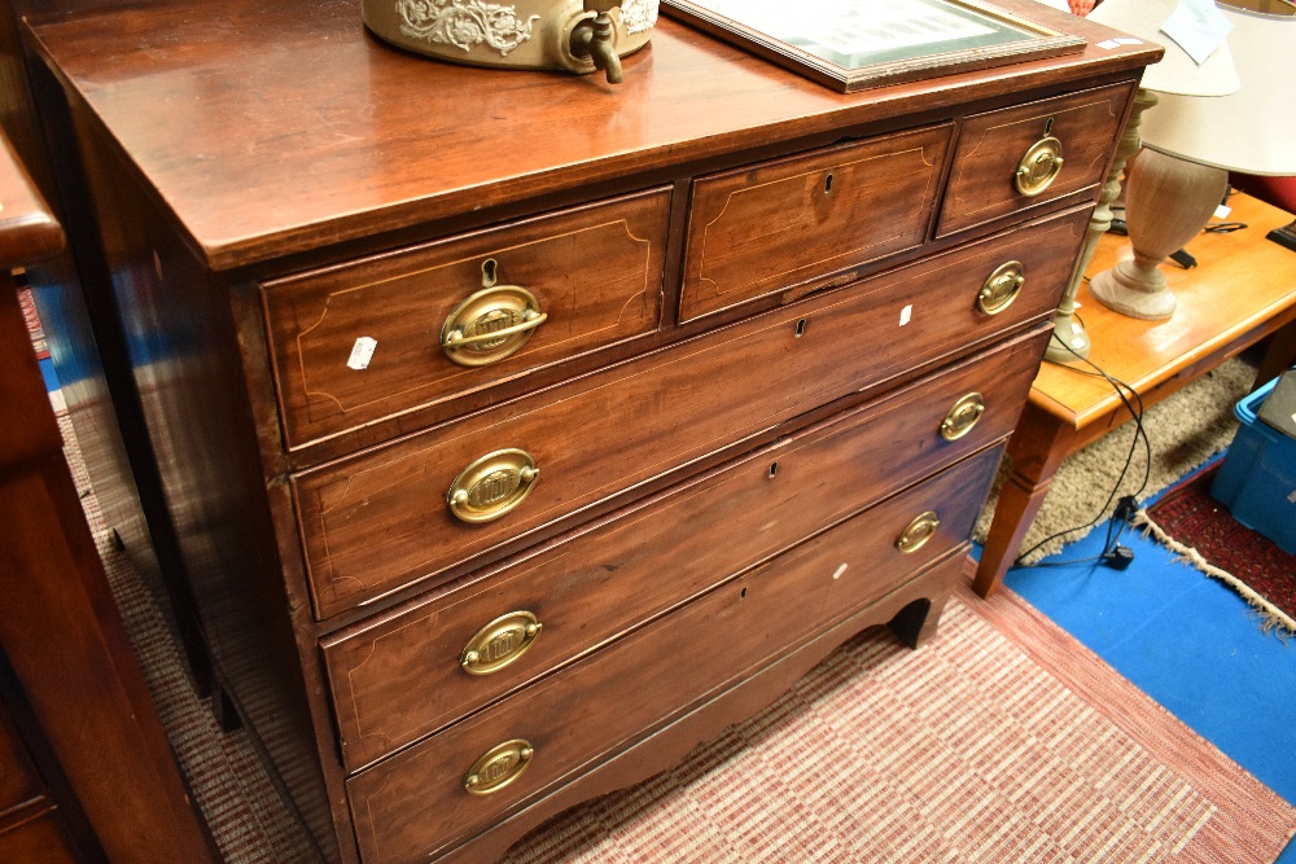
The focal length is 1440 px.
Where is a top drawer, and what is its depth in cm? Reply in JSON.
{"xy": [460, 314], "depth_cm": 140.4}
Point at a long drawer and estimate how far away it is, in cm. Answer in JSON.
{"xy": [656, 412], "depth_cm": 159.9}
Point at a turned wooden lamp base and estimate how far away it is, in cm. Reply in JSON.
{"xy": [1157, 231], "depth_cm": 236.4}
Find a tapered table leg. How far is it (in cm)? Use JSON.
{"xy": [1021, 491], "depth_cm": 231.7}
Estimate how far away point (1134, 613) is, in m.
2.446
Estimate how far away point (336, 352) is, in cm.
136.6
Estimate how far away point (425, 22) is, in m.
1.498
